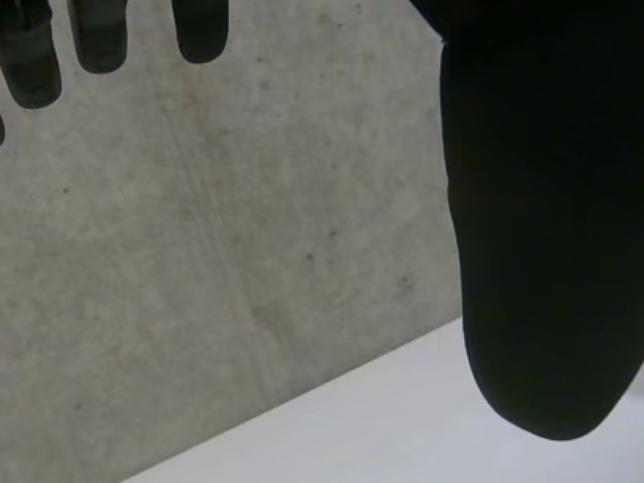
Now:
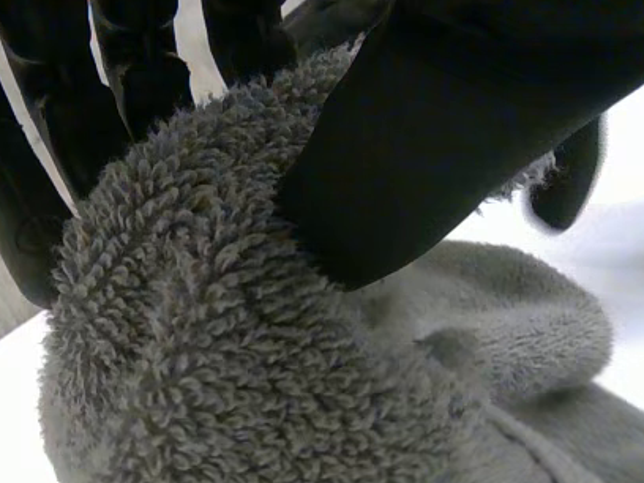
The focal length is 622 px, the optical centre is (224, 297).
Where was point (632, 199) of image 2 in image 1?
out of view
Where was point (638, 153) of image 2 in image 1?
out of view
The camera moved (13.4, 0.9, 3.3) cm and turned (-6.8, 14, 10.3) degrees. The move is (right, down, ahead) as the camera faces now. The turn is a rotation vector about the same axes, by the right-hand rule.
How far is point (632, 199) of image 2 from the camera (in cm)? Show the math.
In image 1: out of view, so can't triangulate
Estimated depth ≈ 48.5 cm
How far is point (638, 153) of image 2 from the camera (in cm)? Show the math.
In image 1: out of view, so can't triangulate
Estimated depth ≈ 53.0 cm
